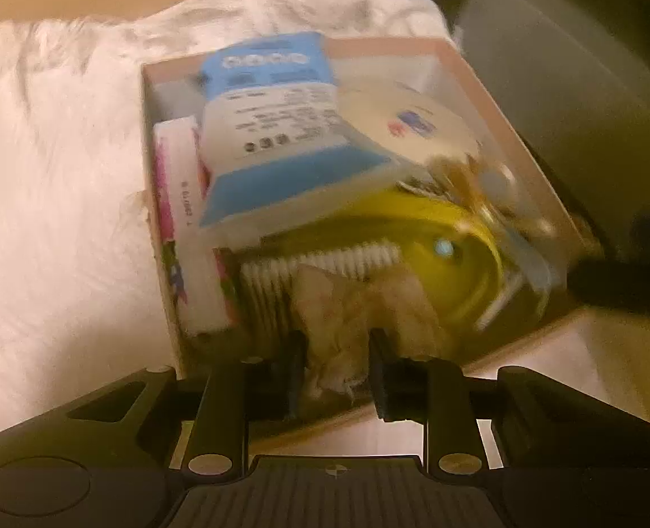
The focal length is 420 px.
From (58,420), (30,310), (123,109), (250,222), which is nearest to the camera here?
(58,420)

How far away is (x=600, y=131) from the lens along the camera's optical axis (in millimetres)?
228

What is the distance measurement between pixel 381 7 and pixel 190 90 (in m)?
0.141

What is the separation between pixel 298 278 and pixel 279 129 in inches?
2.28

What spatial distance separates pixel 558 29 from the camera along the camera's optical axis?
21.9 cm

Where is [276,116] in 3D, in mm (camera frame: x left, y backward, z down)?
(19, -158, -57)

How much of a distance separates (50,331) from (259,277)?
5.06 inches

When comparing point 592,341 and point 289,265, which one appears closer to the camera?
point 289,265

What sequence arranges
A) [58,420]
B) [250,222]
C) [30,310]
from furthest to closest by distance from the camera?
[30,310] → [250,222] → [58,420]

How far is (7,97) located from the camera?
184 millimetres

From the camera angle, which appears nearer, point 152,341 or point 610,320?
point 152,341

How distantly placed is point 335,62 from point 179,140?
0.111 m

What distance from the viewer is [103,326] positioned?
0.198 meters

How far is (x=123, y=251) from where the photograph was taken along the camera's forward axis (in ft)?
0.714

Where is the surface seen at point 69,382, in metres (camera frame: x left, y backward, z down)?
(0.129, -0.181, 0.062)

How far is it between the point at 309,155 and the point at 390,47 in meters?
0.136

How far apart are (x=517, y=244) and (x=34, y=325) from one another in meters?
0.251

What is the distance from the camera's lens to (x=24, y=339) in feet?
0.604

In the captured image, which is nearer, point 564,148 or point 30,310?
point 30,310

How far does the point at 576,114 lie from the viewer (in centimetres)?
23.6

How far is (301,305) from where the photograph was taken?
15.5cm

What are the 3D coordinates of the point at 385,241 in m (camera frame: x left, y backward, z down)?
(-0.025, -0.172, -0.009)

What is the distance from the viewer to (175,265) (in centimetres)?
16.2
